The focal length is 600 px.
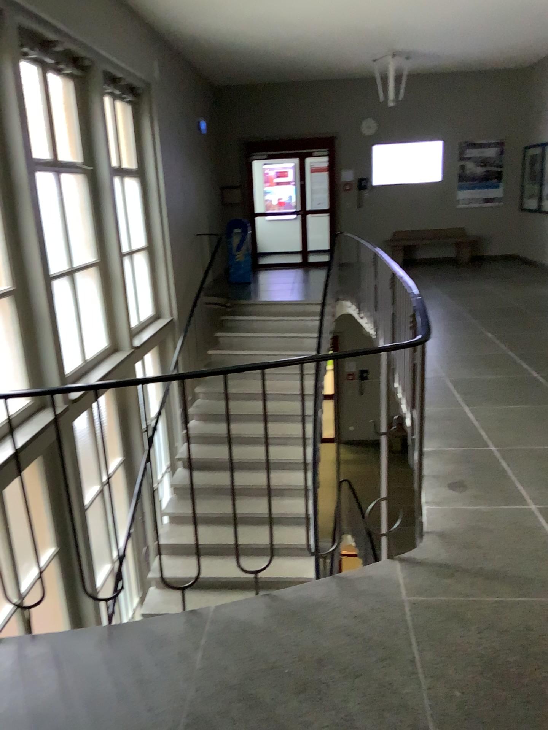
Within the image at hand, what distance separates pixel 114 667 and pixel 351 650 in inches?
30.8

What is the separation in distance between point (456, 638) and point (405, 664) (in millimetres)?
222

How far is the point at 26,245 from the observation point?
4.25m

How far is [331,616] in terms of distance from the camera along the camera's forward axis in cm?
218

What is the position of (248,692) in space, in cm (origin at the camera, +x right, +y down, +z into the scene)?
(-8, 103, 186)

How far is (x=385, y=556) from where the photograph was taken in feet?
8.23

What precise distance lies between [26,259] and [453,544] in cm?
337

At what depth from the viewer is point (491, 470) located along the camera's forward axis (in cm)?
325

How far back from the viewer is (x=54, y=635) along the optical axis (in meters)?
2.13

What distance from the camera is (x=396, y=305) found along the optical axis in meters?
4.26

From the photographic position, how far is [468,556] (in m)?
2.49

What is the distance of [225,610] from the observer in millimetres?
2230

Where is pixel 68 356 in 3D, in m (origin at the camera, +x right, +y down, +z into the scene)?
(-1.60, 0.00, 4.73)

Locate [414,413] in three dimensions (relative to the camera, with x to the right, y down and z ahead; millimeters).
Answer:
(799, 321, 3424)

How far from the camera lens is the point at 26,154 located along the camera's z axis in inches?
162

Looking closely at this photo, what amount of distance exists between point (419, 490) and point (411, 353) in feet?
2.63
